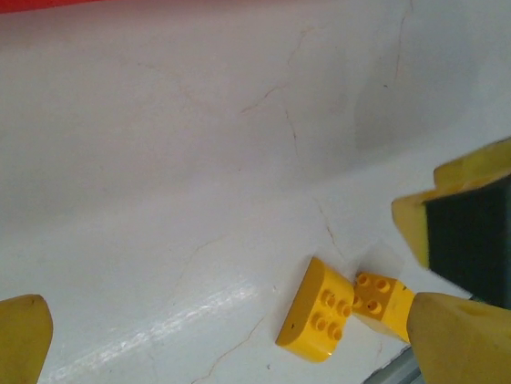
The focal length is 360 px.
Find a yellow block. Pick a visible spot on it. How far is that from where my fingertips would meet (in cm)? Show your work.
Where the fingertips would meet: pixel (228, 312), depth ≈ 9.4 cm
Yellow block: pixel (311, 332), depth ≈ 22.3 cm
Ahead = object depth − fingertip depth = 22.3 − 9.4 = 12.9 cm
Right of the fingertips ≈ 5.4 cm
Down from the fingertips ≈ 6.1 cm
Straight-line distance = √(ahead² + right² + down²) = √(12.9² + 5.4² + 6.1²) = 15.3 cm
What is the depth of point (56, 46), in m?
0.180
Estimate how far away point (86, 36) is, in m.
0.187
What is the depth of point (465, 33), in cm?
35.9
